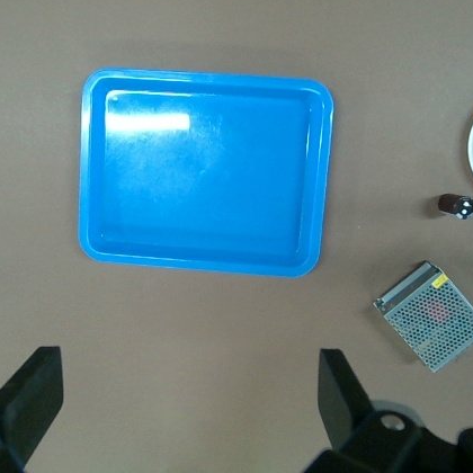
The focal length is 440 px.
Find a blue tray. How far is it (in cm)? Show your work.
Pixel: (205, 166)
Endpoints: (81, 162), (326, 180)
Size in pixels = √((326 − 81)² + (180 − 162)²) = 246 px
Real size ≈ 33.3 cm
Depth = focal length × real size / size in pixels = 440 × 33.3 / 246 = 59.6 cm
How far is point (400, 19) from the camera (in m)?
0.580
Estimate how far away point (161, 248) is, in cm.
62.3
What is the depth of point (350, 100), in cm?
59.6
